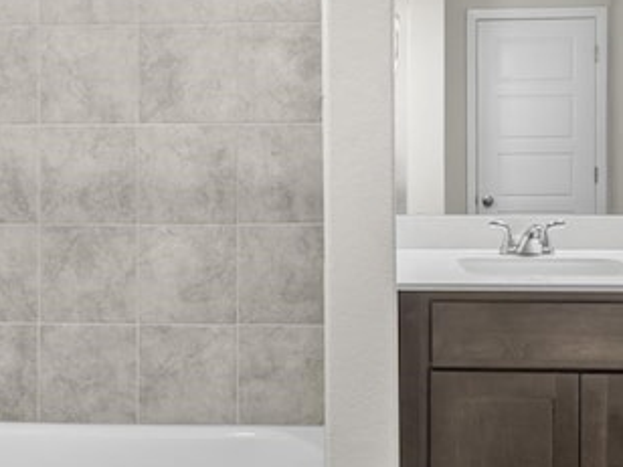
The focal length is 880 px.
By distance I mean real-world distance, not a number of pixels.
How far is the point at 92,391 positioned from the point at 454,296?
1.15 metres

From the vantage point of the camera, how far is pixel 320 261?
2.47 meters

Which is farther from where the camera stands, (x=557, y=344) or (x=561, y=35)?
(x=561, y=35)

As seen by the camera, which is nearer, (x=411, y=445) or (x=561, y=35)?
(x=411, y=445)

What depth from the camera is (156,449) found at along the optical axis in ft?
7.97

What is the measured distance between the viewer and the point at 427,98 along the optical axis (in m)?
2.52

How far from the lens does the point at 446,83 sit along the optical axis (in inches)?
98.8

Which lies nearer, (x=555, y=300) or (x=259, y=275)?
(x=555, y=300)

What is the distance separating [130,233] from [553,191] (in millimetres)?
1206

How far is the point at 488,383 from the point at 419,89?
3.09ft

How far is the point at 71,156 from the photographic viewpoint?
8.12 ft

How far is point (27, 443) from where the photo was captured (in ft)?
8.09

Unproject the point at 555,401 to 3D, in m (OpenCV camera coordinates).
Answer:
(0.52, 0.36, 1.93)

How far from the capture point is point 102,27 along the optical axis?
8.00 feet

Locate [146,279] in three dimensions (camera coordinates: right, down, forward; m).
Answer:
(-0.47, 0.13, 2.49)

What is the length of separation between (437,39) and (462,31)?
2.9 inches

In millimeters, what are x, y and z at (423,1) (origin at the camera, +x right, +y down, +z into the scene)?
(322, -668, 2489)

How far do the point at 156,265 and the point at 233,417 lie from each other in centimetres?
48

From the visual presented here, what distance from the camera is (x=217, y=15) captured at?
7.93 ft

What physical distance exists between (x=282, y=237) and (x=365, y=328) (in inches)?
34.3

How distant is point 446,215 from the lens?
8.32 feet
